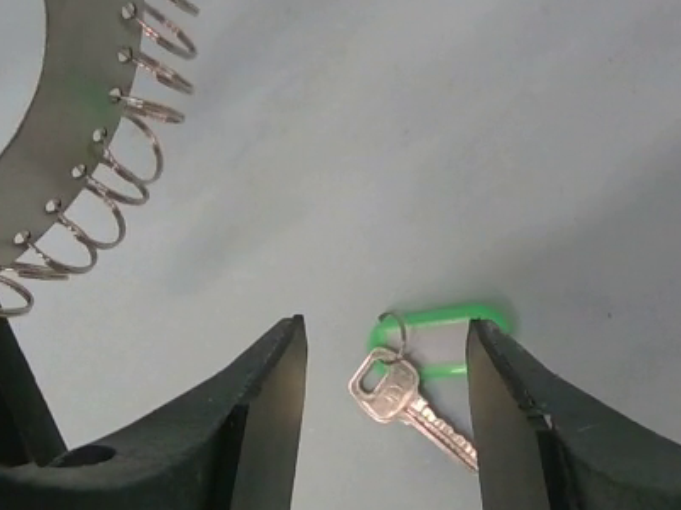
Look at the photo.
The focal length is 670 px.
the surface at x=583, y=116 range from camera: 205 mm.
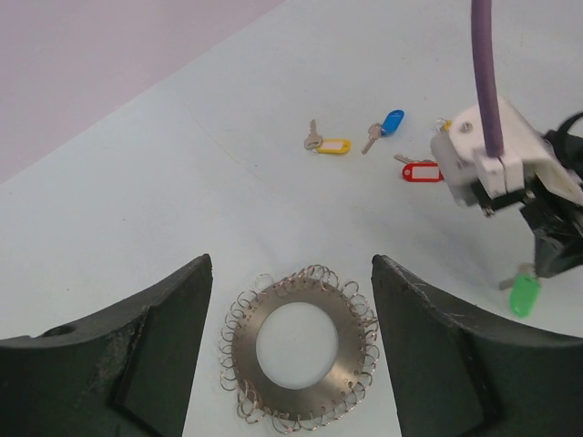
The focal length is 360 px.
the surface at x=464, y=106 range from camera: 462 mm.
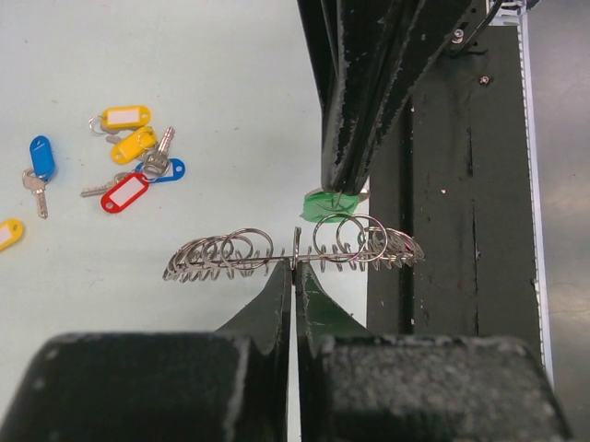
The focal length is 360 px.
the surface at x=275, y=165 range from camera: 357 mm.
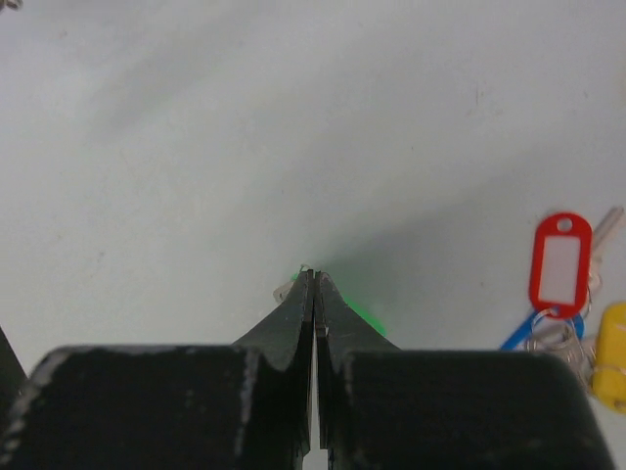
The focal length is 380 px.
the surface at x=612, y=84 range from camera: 191 mm.
